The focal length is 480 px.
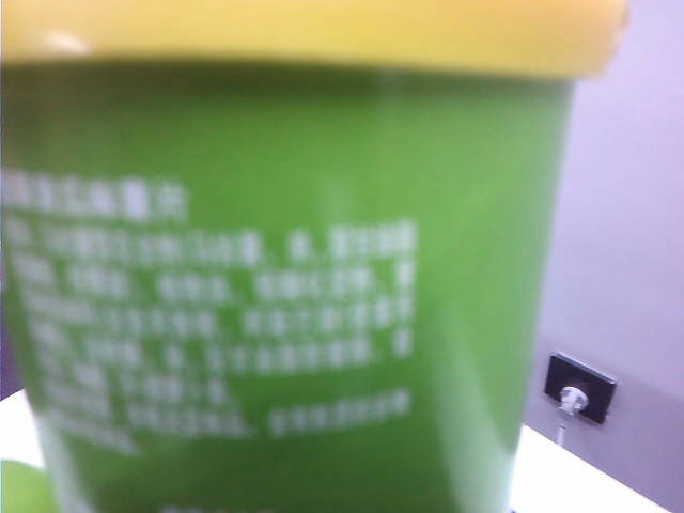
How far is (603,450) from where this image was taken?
68.6cm

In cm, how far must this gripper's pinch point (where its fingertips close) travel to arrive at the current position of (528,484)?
20.8

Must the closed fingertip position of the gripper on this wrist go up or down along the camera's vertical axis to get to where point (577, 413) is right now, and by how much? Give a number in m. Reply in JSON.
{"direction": "down", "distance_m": 0.187}

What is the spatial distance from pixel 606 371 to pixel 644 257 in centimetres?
17.7

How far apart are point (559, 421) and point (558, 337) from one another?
0.466 ft

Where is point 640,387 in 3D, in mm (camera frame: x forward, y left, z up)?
(615, -369, -167)

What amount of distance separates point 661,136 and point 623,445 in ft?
1.372

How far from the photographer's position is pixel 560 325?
666 millimetres

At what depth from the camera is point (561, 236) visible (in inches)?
24.08

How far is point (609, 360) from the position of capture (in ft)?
2.075

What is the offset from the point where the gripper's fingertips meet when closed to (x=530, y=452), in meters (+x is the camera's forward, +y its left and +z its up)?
(0.177, -0.111, -0.073)

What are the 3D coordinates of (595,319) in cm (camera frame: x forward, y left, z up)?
(62.4, -31.6, -8.2)

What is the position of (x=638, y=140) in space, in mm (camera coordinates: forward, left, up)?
(505, -300, 118)

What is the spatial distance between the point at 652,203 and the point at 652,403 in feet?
0.867

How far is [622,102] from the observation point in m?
0.499

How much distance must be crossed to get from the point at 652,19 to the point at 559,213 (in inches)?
8.91

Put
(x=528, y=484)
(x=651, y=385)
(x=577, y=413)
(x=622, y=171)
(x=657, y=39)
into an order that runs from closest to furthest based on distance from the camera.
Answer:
(x=528, y=484) < (x=657, y=39) < (x=622, y=171) < (x=651, y=385) < (x=577, y=413)

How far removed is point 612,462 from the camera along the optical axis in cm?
68.1

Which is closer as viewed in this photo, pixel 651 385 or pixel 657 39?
pixel 657 39

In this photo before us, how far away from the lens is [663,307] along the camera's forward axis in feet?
1.833

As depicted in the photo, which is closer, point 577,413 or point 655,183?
point 655,183

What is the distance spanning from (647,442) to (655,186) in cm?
34.7

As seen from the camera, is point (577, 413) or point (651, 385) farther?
point (577, 413)

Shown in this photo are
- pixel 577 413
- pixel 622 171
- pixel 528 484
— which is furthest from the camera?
pixel 577 413

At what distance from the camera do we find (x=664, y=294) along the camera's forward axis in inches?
21.71

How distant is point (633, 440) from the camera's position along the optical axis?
648 millimetres
